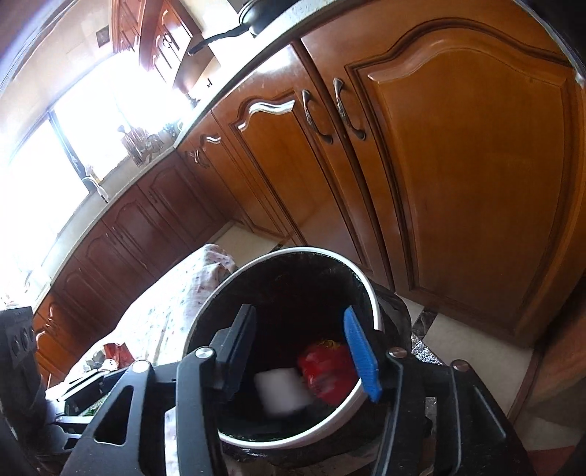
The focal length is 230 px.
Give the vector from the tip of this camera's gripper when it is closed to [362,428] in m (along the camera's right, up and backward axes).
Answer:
(0.050, -0.103, -0.003)

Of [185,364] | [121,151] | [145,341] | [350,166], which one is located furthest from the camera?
[121,151]

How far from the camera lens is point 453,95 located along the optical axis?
169mm

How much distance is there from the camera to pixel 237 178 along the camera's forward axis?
0.870 meters

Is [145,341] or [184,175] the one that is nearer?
[145,341]

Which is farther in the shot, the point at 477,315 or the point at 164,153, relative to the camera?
the point at 164,153

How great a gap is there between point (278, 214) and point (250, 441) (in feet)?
2.475

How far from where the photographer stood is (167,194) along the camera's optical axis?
1315mm

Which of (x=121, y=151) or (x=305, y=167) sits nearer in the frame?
(x=305, y=167)

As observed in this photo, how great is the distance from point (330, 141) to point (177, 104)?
2.086 m

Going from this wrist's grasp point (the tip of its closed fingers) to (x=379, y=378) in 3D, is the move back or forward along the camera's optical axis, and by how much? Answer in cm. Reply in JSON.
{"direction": "back", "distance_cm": 6.1}

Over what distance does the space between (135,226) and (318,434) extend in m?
1.600

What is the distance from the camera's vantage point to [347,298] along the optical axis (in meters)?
0.224

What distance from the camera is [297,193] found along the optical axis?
24.35 inches

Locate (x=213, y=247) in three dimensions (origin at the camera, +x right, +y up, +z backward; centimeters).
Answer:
(-24.1, 1.0, -62.0)

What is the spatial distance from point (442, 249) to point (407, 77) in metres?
0.313

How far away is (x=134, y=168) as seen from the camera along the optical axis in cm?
142.3

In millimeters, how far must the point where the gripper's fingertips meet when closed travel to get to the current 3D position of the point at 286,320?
162

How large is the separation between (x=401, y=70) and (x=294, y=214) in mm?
581

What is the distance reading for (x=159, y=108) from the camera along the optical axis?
4.864 feet

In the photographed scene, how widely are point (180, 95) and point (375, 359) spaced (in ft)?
8.036

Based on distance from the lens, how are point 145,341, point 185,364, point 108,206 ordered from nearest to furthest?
point 185,364 < point 145,341 < point 108,206

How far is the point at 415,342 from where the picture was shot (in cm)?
34.9

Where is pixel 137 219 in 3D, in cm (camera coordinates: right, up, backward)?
(-107.2, 21.4, -122.3)

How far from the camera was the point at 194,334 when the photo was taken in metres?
0.218

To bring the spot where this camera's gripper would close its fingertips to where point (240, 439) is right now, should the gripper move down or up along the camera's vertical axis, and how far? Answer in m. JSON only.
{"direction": "down", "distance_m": 0.099}

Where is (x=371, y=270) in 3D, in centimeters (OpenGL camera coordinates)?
(21.5, -5.7, -63.1)
